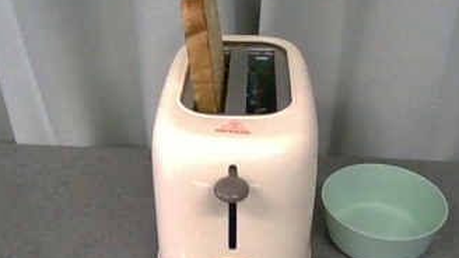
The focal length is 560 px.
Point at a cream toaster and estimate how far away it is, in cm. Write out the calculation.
Position in the image: (235, 168)
Edge pixels: (153, 168), (315, 168)
Span in the image = 315 - 153 = 162 px
Real span ≈ 12.1 cm
Depth = focal length × real span / span in the image = 560 × 12.1 / 162 = 41.8 cm
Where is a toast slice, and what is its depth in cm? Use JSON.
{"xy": [202, 25], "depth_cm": 43.1}
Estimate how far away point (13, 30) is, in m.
0.598
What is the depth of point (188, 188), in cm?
41.1
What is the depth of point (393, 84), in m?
0.631
